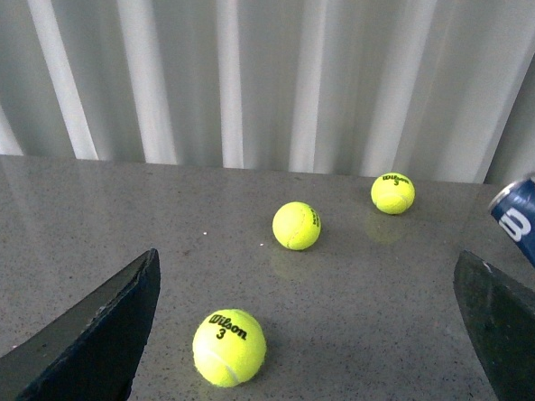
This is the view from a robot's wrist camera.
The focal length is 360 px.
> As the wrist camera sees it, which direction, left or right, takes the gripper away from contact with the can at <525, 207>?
Left.
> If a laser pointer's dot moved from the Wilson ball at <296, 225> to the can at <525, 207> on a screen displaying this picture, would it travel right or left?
Right.
